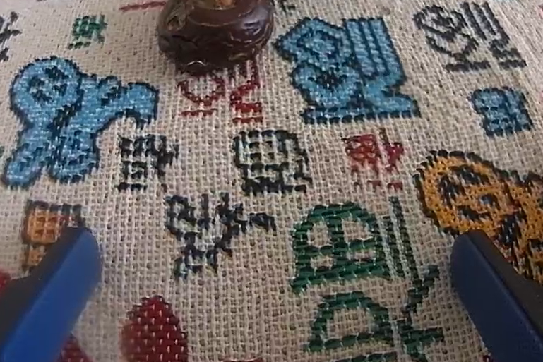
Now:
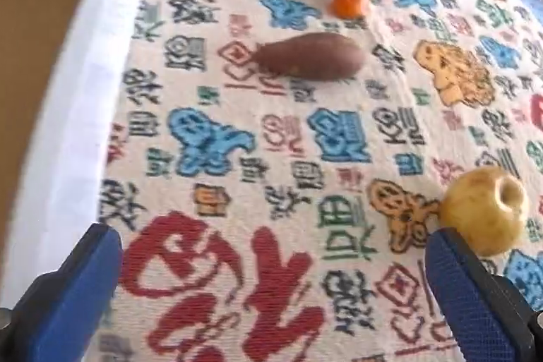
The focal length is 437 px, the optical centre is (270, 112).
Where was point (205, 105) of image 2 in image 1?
[80, 47]
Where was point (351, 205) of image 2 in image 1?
[377, 224]
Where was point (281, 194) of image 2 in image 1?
[203, 213]
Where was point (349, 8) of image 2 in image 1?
out of view
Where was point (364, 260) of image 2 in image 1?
out of view
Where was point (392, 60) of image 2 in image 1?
out of view
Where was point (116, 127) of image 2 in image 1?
out of view
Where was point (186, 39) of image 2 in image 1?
out of view
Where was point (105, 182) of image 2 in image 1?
out of view
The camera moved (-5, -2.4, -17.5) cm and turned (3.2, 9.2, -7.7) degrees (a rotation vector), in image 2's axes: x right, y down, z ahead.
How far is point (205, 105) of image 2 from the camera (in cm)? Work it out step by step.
Same point in image 1: (80, 47)
Lens distortion: too large to triangulate
Depth ≈ 32.4 cm
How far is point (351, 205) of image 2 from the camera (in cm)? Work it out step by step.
Same point in image 1: (377, 224)
Lens distortion: small
Corrected for the turn = (377, 224) rotated by (-3.2, -9.2, 7.7) degrees = (289, 256)
Shift in x = 289 - 351 = -62 px
Pixels from centre = 289 - 270 = 19 px
Depth = (focal length × move right - pixels from centre × move ahead) / shift = (437 × (-5) - 19 × (-17.5)) / (-62) = (-2185 - (-332.5)) / (-62) = -1852.5 / (-62) = 29.9 cm
